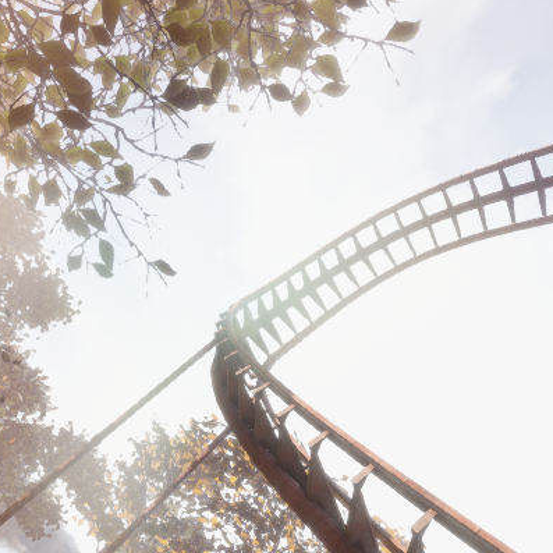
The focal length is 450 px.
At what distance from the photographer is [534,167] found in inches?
623

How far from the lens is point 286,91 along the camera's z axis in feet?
20.4

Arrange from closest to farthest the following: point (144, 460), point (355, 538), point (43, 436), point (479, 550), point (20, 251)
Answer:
1. point (479, 550)
2. point (355, 538)
3. point (43, 436)
4. point (144, 460)
5. point (20, 251)

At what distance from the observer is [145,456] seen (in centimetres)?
6367

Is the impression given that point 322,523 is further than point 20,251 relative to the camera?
No

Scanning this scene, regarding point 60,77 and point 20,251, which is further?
point 20,251

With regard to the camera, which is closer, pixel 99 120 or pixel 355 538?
pixel 355 538

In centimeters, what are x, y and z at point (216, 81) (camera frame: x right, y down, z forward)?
(-81, -246, 592)

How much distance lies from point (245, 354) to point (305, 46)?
6888 millimetres

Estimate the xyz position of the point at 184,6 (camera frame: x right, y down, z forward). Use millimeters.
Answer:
(-1111, -3097, 5393)

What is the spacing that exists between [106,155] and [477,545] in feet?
29.2

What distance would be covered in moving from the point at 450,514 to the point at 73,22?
23.4 ft

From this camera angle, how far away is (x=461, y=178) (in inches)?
649

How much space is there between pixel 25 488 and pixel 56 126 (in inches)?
2274

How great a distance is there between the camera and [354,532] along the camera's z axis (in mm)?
6063

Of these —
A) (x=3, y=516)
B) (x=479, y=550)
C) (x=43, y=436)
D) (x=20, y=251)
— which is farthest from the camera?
(x=20, y=251)

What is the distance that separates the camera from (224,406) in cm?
979

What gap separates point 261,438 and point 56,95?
8.41 meters

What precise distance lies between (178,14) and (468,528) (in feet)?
24.9

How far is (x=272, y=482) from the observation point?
24.4ft

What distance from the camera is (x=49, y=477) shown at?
7.65 meters

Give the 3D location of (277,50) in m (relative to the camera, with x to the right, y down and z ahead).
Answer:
(-0.07, -4.97, 10.61)

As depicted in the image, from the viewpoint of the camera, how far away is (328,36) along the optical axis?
34.8ft
